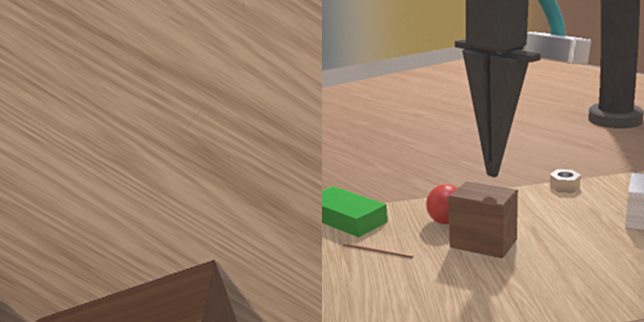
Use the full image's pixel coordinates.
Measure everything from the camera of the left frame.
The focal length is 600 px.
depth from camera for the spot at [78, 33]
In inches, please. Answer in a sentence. The range from the camera to the spot at [78, 33] is 7.0 inches.
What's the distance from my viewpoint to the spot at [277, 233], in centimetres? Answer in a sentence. The depth of the spot at [277, 233] is 17.5 centimetres.
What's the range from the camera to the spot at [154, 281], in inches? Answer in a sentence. The range from the camera to the spot at [154, 281] is 7.0 inches.
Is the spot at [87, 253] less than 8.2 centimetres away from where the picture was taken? no
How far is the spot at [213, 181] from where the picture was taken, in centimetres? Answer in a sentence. The range from the camera to the spot at [213, 181] is 17.6 centimetres.
